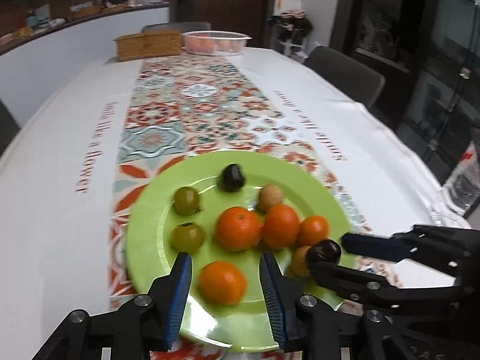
Prompt: If the picture stays fixed, which way must the frame move to put the dark plum in the centre, left or right?
Response: right

Prompt: Which way should the camera pan to push the green plate at (x=154, y=216) further from the centre of the view, left or right?
Response: right

Prompt: If each half of the frame held a separate inventory, which half's inventory, right or left, would contain the dark plum?
Response: right

